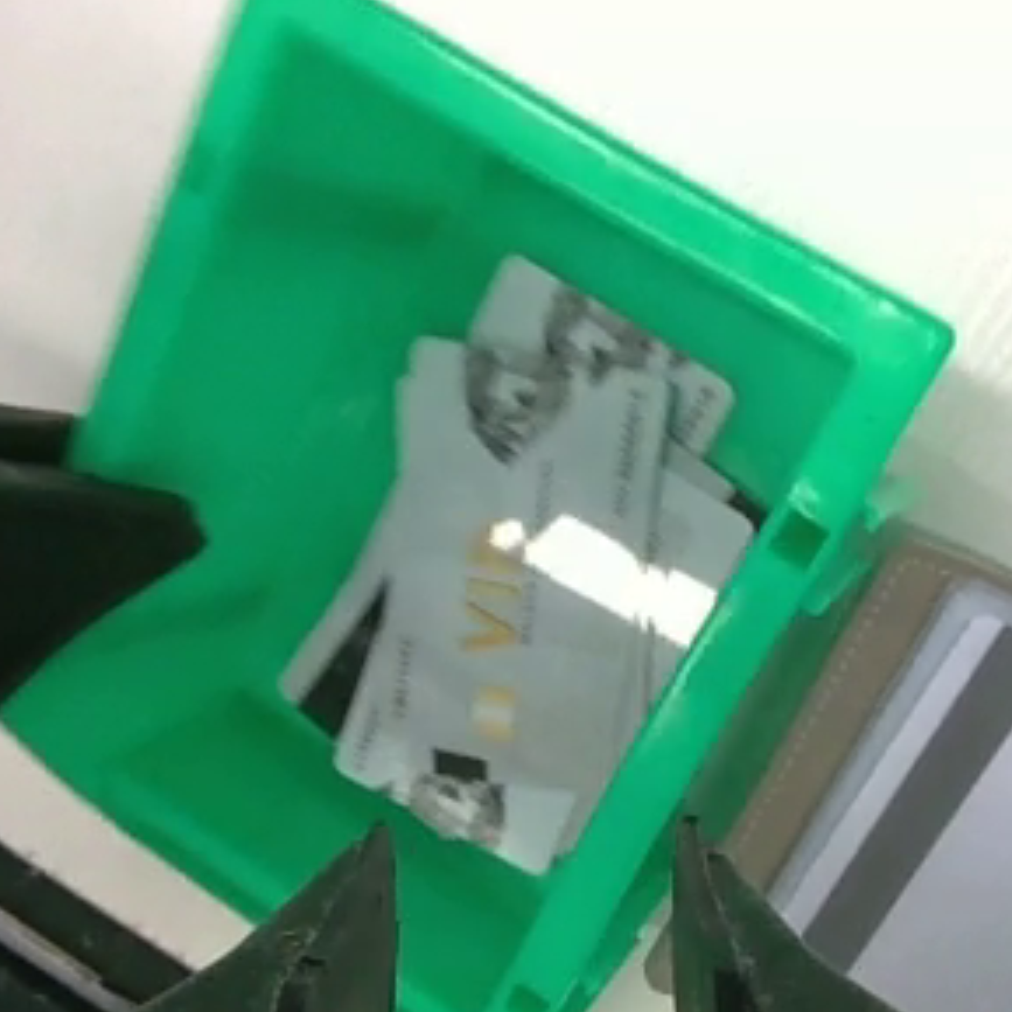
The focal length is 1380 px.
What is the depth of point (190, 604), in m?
0.278
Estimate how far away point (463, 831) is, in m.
0.305
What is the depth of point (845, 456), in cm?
19.1
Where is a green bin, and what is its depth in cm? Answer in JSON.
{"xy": [362, 169], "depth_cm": 24.1}
